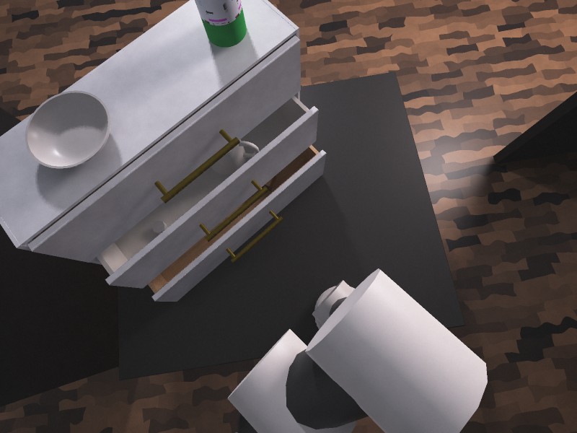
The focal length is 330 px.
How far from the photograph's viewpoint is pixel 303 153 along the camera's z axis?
2.723ft

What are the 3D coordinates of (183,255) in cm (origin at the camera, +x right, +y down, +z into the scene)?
(-25.6, 9.6, 81.2)

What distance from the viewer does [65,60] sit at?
5.765ft

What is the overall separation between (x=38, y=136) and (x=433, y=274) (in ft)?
2.612

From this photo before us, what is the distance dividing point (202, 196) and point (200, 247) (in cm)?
16.3

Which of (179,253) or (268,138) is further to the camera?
(268,138)

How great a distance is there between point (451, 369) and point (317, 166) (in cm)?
57.8

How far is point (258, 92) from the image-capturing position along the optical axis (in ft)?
1.727

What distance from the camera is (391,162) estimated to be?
2.822 feet

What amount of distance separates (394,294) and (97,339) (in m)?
1.138

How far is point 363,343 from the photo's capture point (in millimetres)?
238

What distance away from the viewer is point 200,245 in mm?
817

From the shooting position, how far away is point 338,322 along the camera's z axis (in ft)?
0.804

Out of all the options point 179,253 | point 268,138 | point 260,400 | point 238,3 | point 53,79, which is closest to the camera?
point 260,400

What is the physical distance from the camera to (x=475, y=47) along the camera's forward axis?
1672 mm

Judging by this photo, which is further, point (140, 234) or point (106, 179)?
point (140, 234)

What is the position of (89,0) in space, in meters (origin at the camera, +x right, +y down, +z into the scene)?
(-1.110, -1.202, 1.853)
